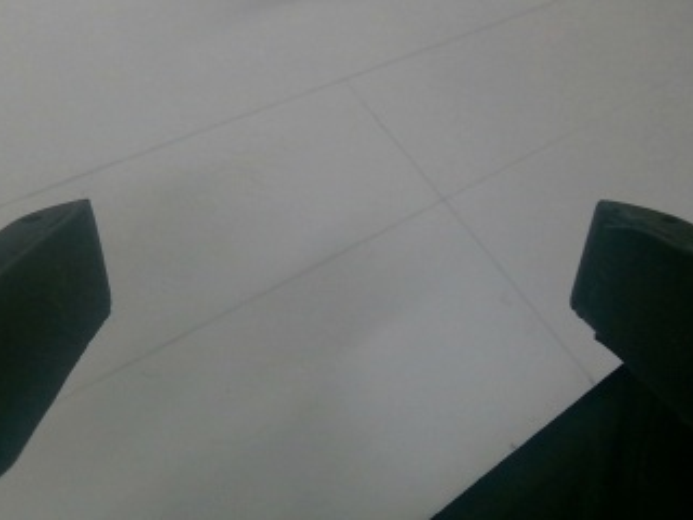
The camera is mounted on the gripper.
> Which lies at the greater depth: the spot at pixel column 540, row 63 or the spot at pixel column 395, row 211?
The spot at pixel column 540, row 63
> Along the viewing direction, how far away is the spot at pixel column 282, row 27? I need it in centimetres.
28.0 cm
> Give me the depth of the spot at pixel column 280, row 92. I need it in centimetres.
25.7 cm
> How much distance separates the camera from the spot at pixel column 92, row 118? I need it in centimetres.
22.6 cm
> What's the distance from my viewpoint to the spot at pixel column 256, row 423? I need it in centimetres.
17.8 cm
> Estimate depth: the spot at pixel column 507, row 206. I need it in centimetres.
24.9 cm
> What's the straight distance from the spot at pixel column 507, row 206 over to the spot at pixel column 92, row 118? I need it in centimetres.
21.6 cm
